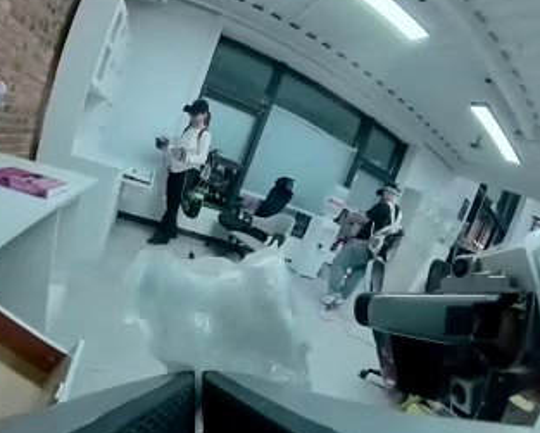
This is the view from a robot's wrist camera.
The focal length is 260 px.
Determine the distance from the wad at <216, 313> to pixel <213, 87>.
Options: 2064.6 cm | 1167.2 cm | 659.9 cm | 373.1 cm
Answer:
373.1 cm
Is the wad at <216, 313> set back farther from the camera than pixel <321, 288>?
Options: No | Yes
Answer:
No
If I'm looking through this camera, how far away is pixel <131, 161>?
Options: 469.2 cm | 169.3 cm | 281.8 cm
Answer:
281.8 cm
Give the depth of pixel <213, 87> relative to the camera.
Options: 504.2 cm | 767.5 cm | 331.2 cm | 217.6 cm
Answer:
331.2 cm
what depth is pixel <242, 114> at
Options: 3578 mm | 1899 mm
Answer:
3578 mm
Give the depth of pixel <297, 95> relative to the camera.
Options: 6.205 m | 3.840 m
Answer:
3.840 m
